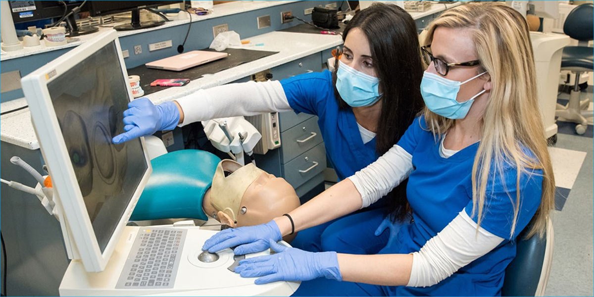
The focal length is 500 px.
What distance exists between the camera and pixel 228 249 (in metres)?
1.00

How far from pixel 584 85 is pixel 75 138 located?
14.9ft

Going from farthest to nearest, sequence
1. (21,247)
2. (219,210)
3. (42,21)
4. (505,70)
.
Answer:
(42,21) > (21,247) > (219,210) > (505,70)

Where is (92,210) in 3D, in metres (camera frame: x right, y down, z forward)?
(-0.33, 0.10, 0.79)

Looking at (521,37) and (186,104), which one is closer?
(521,37)

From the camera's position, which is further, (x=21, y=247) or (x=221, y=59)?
(x=221, y=59)

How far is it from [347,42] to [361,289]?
684 mm

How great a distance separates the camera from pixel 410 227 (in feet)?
4.33

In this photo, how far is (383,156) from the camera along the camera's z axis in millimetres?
1355

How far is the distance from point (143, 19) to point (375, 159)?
1583 millimetres

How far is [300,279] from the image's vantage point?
959 mm

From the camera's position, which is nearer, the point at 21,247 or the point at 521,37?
the point at 521,37

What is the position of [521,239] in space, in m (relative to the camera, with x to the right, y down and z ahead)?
(0.48, 0.20, 1.07)

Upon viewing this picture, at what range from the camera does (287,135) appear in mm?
2377

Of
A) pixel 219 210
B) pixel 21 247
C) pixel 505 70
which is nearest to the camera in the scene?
pixel 505 70

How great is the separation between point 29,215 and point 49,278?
238 mm

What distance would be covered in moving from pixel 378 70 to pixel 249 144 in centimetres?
55

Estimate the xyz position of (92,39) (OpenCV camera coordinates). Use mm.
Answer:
(-365, -194, 886)

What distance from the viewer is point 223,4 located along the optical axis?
3023mm

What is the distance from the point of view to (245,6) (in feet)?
9.52

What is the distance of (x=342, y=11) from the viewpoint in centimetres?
351

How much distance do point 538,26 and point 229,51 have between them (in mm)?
2673

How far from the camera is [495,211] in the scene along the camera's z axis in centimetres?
102
